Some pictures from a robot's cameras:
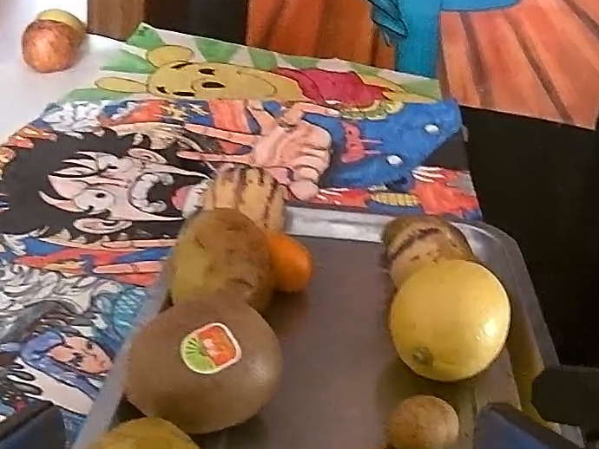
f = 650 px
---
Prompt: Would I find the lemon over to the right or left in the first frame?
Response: right

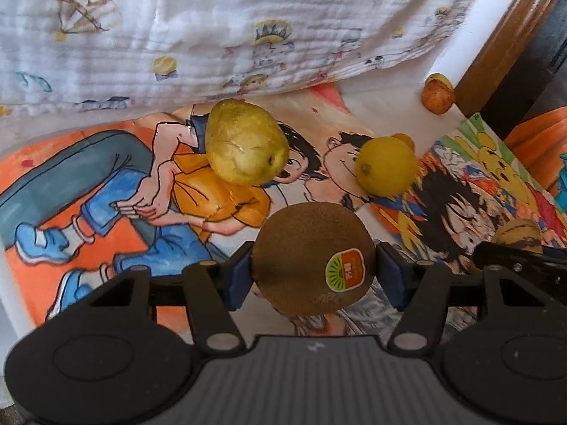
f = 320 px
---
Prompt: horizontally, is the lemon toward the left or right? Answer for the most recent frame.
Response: right

